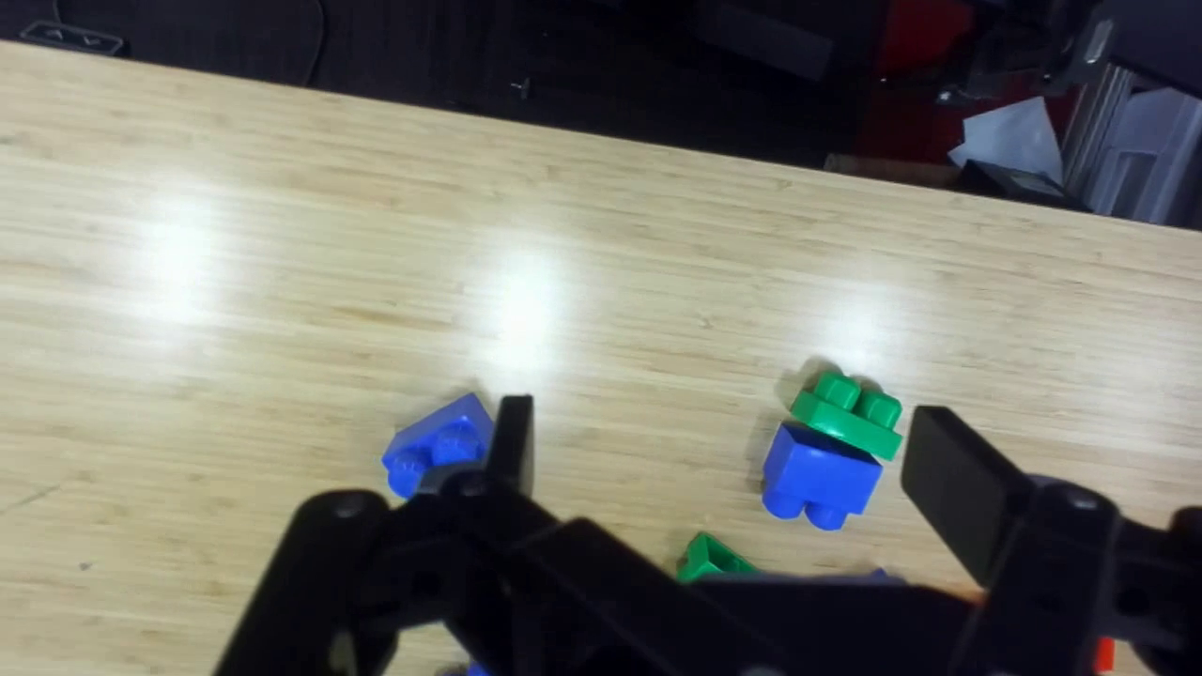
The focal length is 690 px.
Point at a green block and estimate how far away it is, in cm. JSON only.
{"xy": [849, 414], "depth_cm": 43.1}
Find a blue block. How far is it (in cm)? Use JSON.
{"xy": [820, 472], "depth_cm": 44.3}
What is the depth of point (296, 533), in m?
0.10
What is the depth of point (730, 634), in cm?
7.3
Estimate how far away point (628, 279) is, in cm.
43.5
